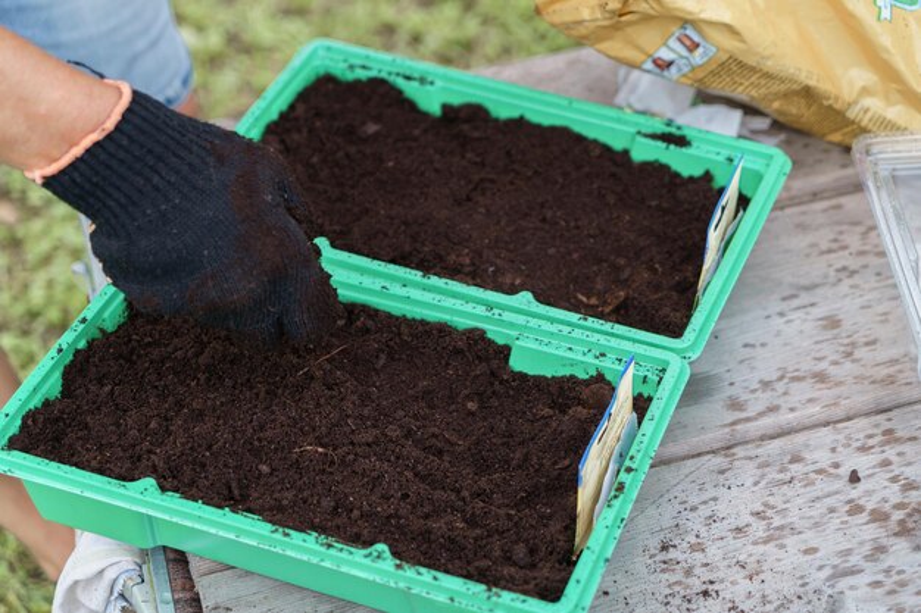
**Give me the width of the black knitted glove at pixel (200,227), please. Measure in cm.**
About 10.7 cm

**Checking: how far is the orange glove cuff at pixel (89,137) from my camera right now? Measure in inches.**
About 35.1 in

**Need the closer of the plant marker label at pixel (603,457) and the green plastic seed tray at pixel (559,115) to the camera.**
The plant marker label

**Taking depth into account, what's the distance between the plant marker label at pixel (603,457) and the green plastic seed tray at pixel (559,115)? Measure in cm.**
About 34.9 cm

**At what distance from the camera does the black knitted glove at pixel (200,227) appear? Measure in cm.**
About 90.6 cm

